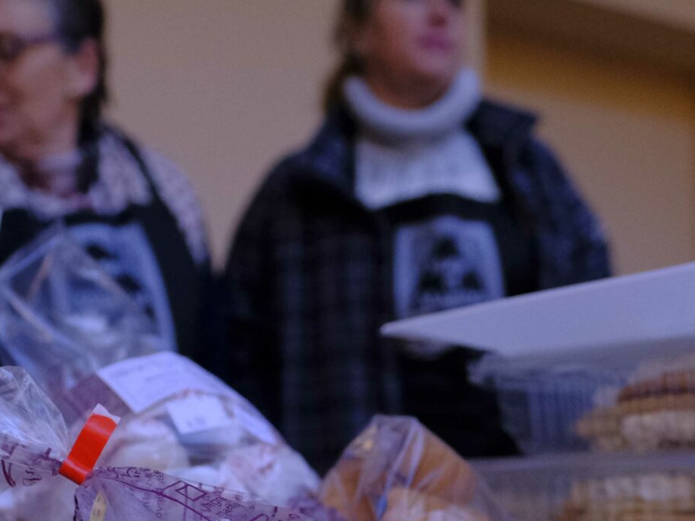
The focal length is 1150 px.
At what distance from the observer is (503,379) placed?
1124 millimetres

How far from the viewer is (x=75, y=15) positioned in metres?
1.99

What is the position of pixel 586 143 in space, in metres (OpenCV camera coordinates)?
(1.06, -0.51, 5.35)

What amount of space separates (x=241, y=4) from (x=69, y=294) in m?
2.80

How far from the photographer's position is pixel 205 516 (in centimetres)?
59

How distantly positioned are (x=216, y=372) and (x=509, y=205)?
0.60m

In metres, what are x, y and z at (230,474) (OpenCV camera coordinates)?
(-0.08, 0.15, 0.77)

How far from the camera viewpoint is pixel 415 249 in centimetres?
204

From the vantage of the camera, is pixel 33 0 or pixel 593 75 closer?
pixel 33 0

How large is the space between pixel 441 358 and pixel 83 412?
115cm

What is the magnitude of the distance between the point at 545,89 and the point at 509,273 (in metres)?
3.31

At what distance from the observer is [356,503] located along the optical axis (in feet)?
2.70

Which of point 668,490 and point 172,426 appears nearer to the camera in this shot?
point 172,426

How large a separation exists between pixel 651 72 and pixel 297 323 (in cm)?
401

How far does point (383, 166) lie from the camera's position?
215 centimetres

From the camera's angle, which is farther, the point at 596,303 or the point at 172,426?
the point at 596,303

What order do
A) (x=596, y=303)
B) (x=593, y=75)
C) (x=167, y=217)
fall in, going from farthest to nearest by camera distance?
(x=593, y=75) → (x=167, y=217) → (x=596, y=303)

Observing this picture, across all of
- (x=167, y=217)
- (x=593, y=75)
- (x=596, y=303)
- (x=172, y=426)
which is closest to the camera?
(x=172, y=426)

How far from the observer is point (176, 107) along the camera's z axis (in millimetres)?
3535

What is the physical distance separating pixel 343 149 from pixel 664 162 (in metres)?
3.83

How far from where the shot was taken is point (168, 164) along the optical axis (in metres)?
2.08

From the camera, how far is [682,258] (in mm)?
5527

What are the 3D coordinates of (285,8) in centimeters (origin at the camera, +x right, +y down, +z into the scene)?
(-21, -82, 387)
